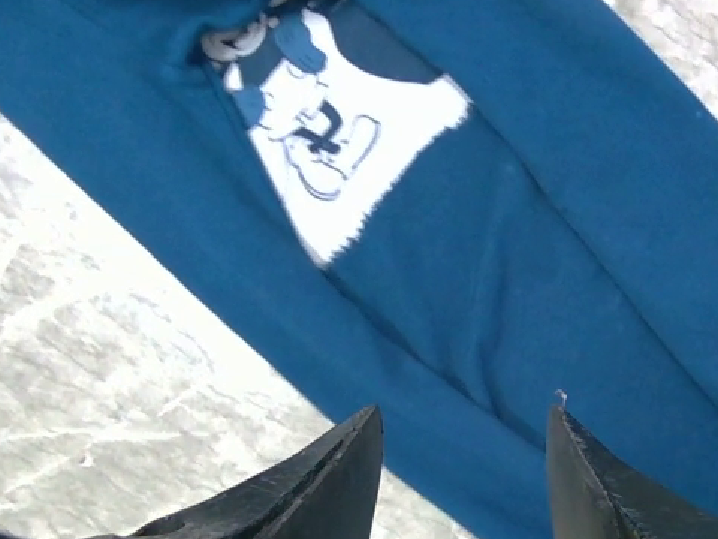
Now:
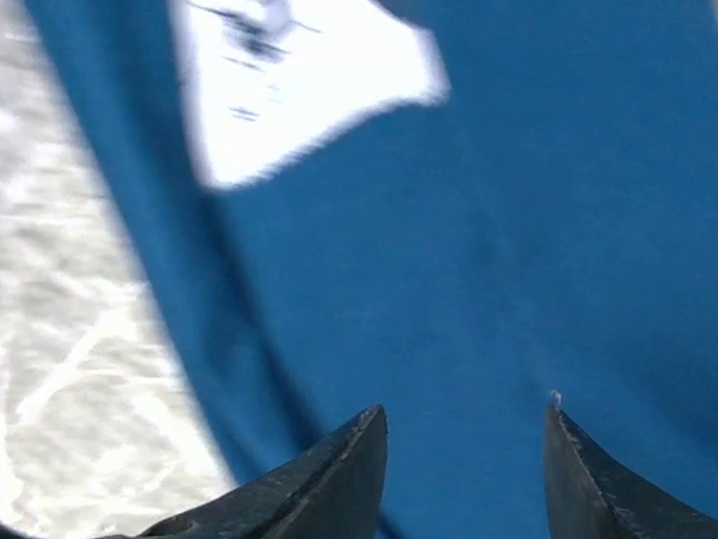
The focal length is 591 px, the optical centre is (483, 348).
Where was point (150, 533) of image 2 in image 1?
on the gripper
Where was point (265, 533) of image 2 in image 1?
on the gripper
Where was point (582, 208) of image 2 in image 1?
[649, 173]
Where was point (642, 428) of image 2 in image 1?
[672, 329]
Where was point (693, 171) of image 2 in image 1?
out of view
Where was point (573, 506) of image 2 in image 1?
on the gripper
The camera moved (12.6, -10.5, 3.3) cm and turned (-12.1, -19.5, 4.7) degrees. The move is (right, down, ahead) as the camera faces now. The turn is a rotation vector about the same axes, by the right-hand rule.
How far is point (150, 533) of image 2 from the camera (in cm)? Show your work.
Same point in image 1: it moves with the camera, so can't triangulate
Depth by eye ~ 7.4 cm
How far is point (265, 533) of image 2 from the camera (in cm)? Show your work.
Same point in image 1: it moves with the camera, so can't triangulate
Depth by eye ~ 7.3 cm
